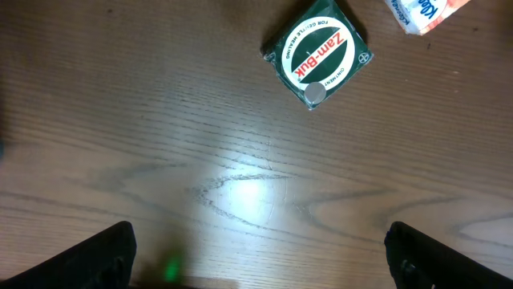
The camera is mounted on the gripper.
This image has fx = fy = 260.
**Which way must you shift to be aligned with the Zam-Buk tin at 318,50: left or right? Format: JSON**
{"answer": "right"}

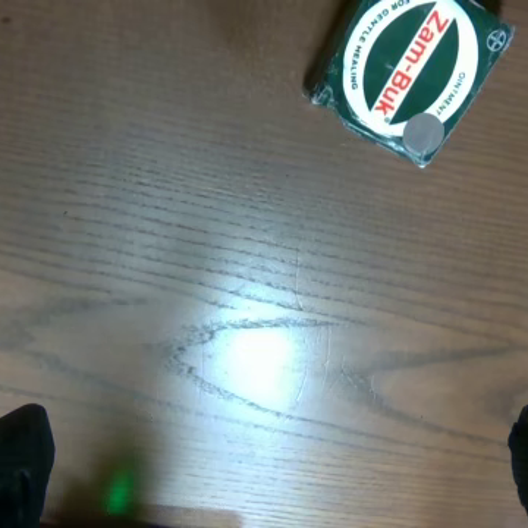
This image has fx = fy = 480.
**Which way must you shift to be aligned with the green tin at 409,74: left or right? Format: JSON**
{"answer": "right"}

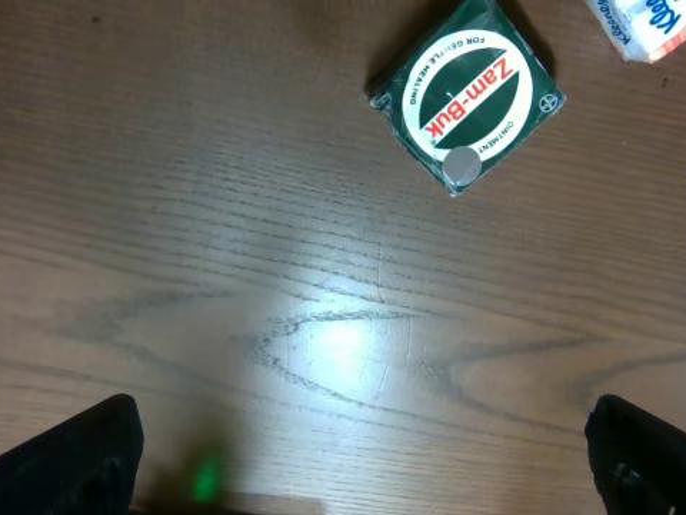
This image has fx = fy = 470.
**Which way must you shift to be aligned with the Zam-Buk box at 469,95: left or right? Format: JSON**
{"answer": "right"}

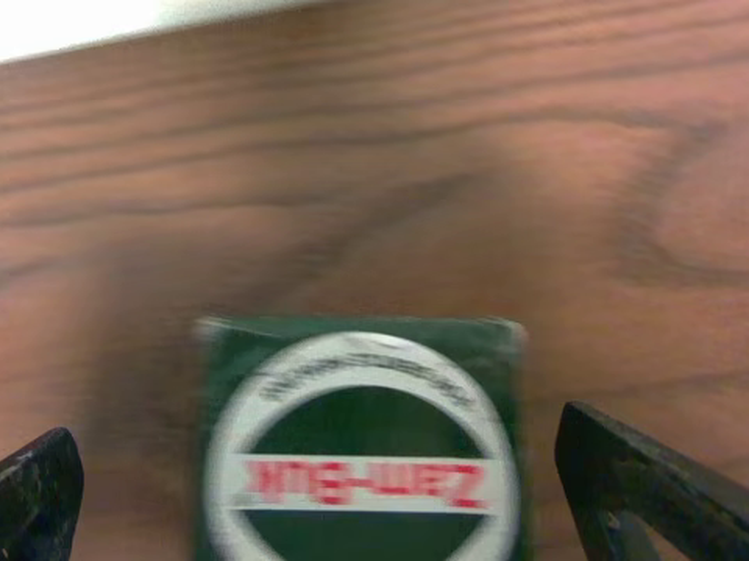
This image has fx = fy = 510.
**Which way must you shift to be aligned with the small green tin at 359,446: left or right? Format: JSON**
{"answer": "right"}

